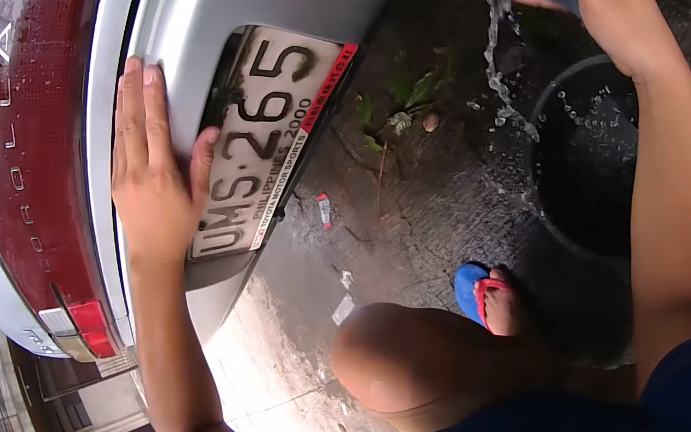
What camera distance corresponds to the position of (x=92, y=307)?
45.3cm

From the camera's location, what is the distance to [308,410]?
137.1 cm

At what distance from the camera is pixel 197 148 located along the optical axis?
28.5cm

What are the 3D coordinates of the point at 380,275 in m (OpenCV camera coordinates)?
(0.099, 0.172, 0.952)

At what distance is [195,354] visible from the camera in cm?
31.3

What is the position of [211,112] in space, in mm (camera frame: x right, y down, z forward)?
(-148, -110, 333)

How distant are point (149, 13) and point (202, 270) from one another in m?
0.422

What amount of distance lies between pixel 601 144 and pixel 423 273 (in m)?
0.536

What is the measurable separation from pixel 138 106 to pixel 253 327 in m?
1.617

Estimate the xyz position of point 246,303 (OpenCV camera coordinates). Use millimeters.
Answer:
(-530, 460, 1680)

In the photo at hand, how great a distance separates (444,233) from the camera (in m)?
0.771

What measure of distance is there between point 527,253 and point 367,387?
460 millimetres

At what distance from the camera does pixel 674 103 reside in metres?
0.131

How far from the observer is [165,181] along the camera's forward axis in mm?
252

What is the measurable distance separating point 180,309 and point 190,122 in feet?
0.592

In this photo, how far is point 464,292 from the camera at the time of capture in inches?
28.33

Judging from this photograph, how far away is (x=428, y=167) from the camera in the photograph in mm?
781

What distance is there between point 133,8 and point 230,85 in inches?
5.28
